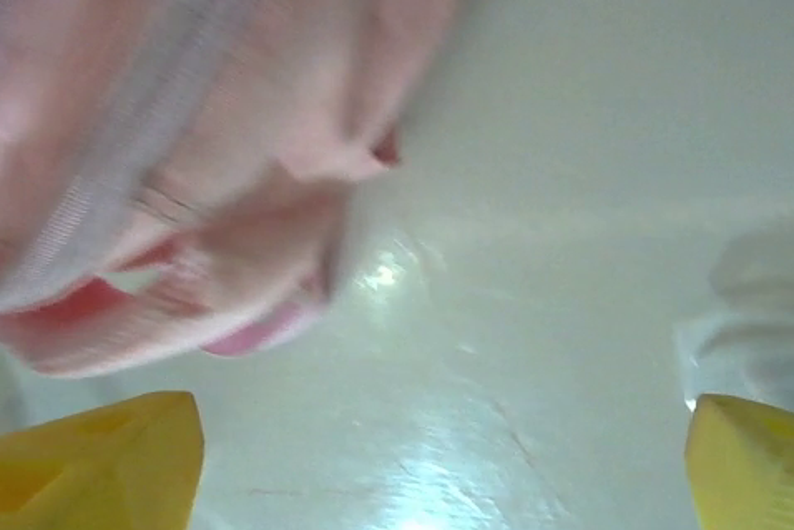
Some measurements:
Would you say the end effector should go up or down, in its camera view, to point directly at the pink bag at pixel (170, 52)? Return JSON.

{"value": "up"}

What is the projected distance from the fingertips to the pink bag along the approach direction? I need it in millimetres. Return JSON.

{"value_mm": 39}

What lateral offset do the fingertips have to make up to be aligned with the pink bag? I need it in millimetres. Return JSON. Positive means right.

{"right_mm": -46}

